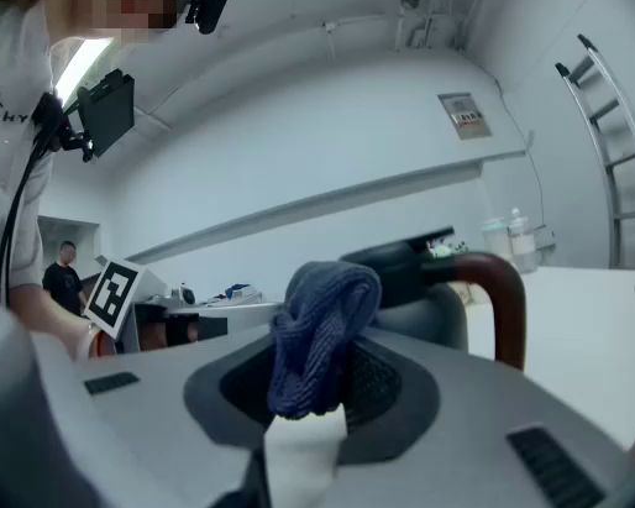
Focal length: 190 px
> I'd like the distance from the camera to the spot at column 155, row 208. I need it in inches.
That's 70.3 in.
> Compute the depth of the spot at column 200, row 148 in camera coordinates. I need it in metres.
I'd say 1.672 m.
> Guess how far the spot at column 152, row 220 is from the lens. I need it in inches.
It's roughly 70.6 in from the lens.
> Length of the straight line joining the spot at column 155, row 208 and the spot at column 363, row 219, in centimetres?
Roughly 240.7 cm in a straight line.
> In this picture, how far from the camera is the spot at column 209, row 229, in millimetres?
The depth is 1676 mm.
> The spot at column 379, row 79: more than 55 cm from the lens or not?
Yes.
